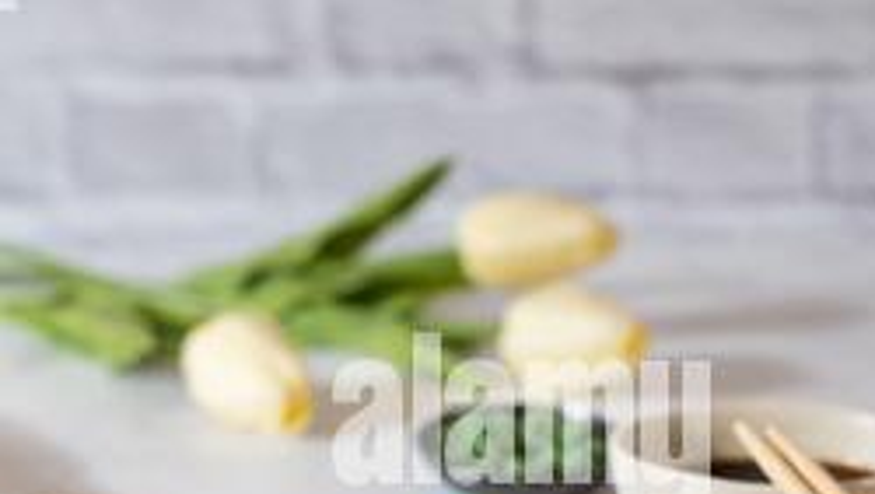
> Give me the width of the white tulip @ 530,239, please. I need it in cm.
4 cm.
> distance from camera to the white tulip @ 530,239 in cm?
149 cm.
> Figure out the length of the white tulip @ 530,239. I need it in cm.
6 cm.
